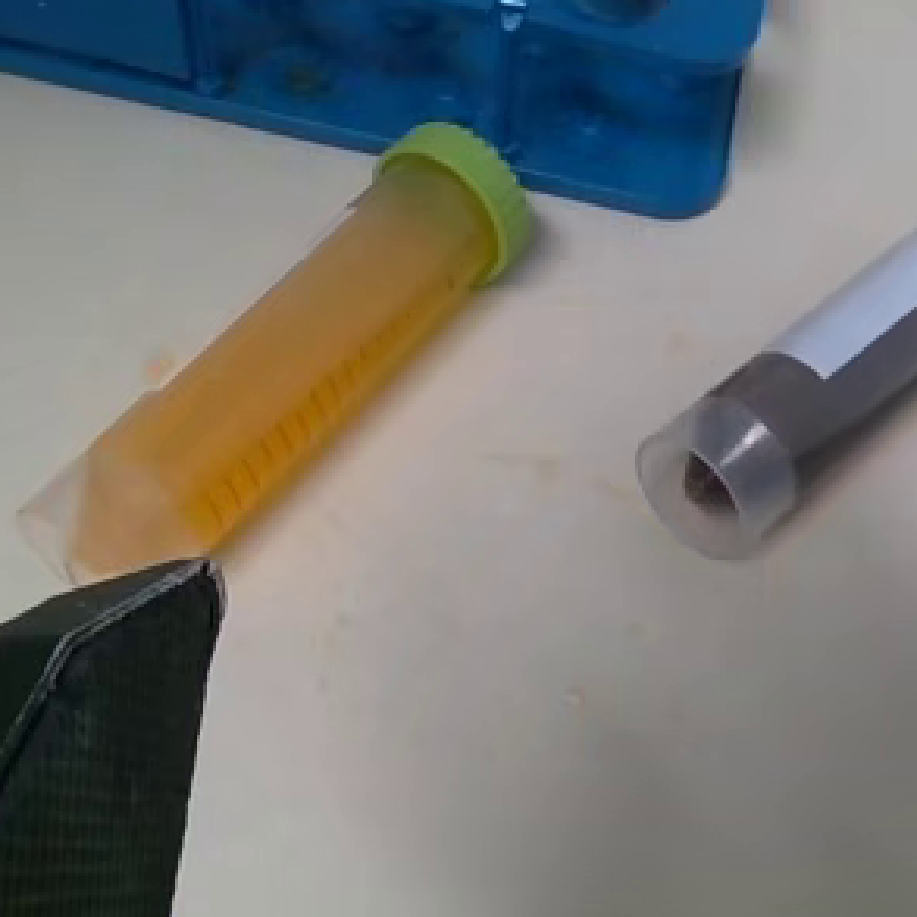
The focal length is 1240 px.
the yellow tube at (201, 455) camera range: 21.8cm
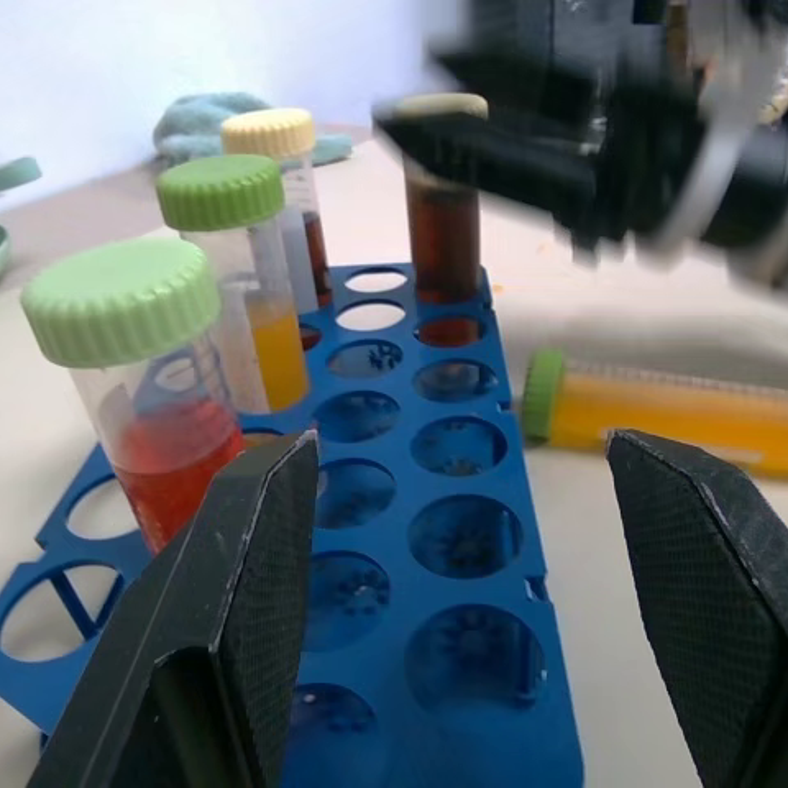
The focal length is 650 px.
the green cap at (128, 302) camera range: 11.0cm
